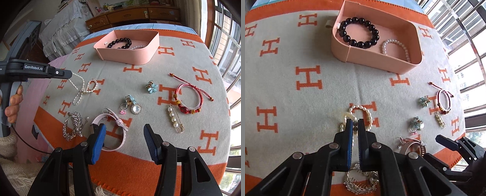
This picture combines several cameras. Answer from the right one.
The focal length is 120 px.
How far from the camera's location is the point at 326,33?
211 millimetres

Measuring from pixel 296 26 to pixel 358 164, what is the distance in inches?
11.90

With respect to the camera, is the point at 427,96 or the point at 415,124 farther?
the point at 427,96

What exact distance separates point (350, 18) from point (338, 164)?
0.283 m

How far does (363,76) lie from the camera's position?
0.214 meters

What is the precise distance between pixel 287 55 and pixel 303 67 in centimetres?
4.5

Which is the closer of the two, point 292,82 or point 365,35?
point 292,82

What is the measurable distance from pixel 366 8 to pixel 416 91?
0.699 feet

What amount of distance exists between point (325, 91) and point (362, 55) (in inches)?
3.36

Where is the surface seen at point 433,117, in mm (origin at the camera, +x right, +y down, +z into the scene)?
(160, 49, 243)

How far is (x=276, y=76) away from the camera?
167mm

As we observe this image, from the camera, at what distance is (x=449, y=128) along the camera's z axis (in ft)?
0.834

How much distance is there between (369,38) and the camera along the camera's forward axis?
0.234m

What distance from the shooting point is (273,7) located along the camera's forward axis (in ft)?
0.604

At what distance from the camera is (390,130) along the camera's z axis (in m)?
0.207

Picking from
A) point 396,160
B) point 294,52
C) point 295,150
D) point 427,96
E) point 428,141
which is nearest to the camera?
point 396,160

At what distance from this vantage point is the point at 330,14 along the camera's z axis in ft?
0.739

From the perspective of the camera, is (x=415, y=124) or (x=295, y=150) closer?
(x=295, y=150)

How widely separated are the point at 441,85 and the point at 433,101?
0.198ft

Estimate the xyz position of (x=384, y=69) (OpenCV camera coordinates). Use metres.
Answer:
(0.038, -0.054, 0.225)

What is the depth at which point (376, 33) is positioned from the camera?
0.755 feet

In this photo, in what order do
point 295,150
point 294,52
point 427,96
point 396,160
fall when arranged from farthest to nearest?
point 427,96
point 294,52
point 295,150
point 396,160

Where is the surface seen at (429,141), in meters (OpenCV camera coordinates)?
(0.143, 0.098, 0.227)
